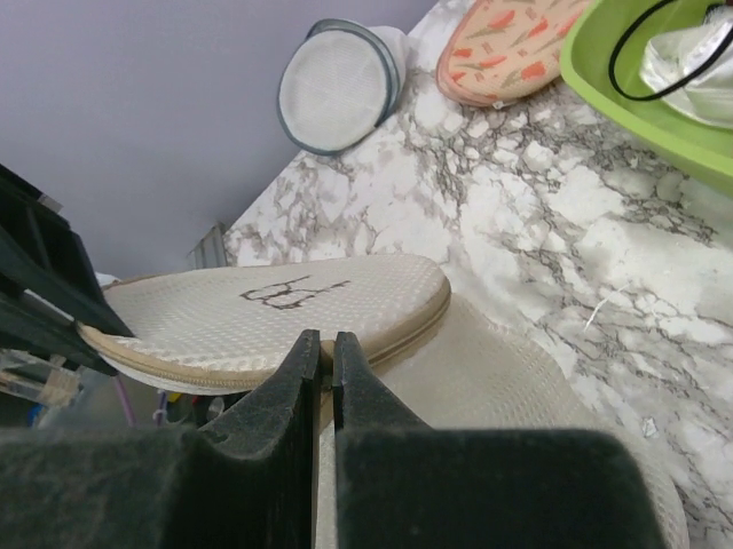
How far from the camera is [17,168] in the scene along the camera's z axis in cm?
69.3

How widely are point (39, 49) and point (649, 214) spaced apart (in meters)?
0.72

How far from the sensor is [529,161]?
0.43m

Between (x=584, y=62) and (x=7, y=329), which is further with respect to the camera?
(x=584, y=62)

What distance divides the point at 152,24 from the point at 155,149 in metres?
0.17

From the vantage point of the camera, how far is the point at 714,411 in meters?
0.26

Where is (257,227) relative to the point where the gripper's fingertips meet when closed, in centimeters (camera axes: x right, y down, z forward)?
(-15.0, -8.9, 57.8)

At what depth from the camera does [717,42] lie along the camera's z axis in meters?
0.33

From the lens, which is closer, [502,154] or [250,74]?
[502,154]

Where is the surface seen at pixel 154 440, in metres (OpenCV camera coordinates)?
(-0.015, 0.011, 0.033)

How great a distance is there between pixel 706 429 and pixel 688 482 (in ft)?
0.09

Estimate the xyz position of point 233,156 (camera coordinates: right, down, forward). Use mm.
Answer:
(-211, -187, 778)

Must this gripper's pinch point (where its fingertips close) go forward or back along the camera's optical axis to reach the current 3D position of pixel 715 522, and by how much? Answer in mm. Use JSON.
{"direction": "forward", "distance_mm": 87}

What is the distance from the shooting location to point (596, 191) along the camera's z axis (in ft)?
1.22

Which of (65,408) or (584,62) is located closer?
(584,62)

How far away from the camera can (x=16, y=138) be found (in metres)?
0.67

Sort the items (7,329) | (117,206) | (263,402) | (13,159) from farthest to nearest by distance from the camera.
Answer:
(117,206) > (13,159) > (7,329) > (263,402)

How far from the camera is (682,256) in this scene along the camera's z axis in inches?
12.14

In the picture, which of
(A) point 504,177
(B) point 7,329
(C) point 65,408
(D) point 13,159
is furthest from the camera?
(C) point 65,408

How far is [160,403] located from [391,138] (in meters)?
0.45

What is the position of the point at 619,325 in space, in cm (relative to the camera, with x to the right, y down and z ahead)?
(15.7, 3.2, 31.2)

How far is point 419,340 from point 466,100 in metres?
0.37

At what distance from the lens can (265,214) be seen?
73.2 cm

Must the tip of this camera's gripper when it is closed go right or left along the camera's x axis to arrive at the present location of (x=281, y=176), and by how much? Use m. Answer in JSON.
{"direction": "left", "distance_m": 0.120}

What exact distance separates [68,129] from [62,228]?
1.917ft

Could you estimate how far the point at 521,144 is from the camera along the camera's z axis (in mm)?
449

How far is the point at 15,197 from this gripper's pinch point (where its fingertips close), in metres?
0.15
